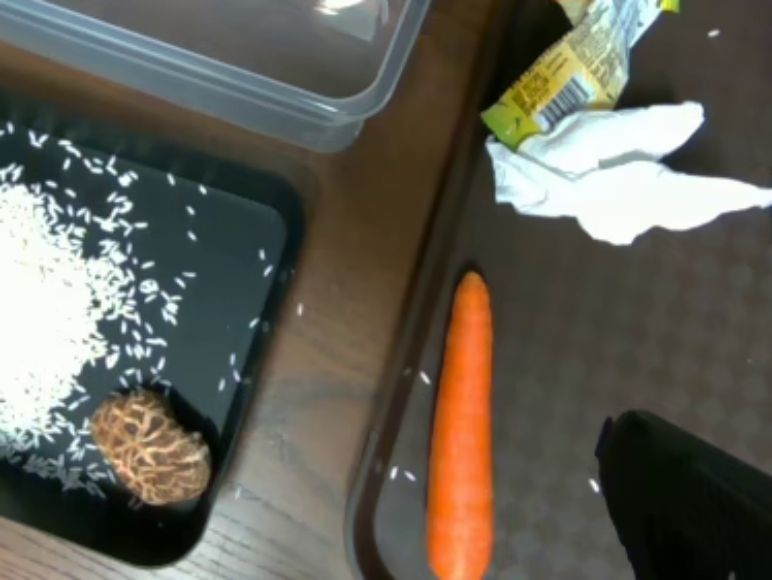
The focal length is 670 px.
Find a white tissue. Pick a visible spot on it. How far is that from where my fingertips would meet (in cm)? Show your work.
Where the fingertips would meet: pixel (283, 446), depth ≈ 9.5 cm
White tissue: pixel (585, 174), depth ≈ 32.7 cm
Ahead = object depth - fingertip depth = 32.7 - 9.5 = 23.2 cm
Right of the fingertips ≈ 14.5 cm
Down from the fingertips ≈ -5.1 cm
Total distance = √(ahead² + right² + down²) = √(23.2² + 14.5² + (-5.1)²) = 27.8 cm
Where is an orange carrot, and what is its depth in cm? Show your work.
Location: (461, 525)
Edges: (434, 426), (490, 426)
Span in pixels = 490 - 434 = 56 px
True span ≈ 2.6 cm
Distance = focal length · true span / span in pixels = 670 · 2.6 / 56 = 31.1 cm
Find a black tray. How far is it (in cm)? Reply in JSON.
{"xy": [145, 535], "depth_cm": 32.1}
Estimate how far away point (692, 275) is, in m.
0.34
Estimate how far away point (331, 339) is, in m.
0.35
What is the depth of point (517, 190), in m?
0.34
